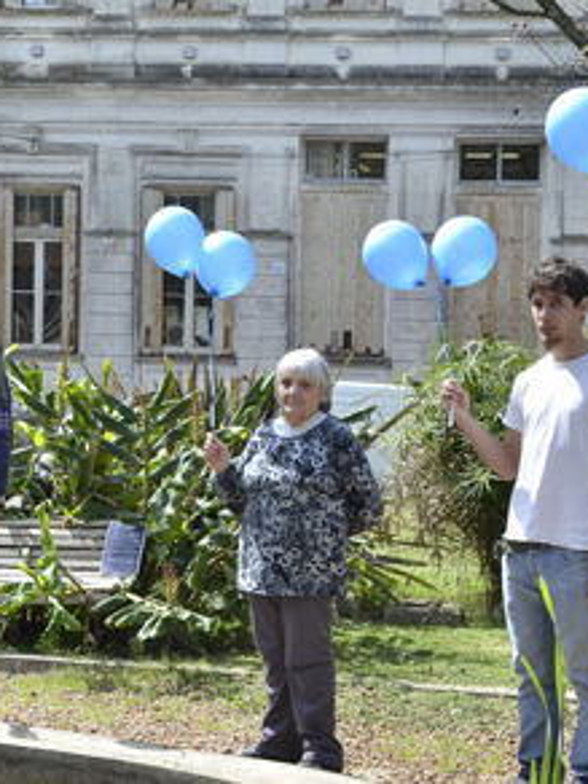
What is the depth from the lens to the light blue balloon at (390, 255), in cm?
571.5
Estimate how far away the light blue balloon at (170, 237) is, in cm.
615.6
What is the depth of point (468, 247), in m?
5.701
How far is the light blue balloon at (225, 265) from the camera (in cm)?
623.4
